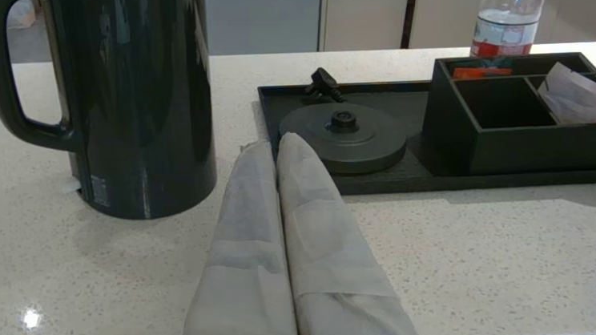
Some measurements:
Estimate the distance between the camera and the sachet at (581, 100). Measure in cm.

54.5

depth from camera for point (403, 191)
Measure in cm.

53.6

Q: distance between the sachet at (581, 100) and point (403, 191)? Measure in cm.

19.0

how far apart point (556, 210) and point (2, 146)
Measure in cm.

58.9

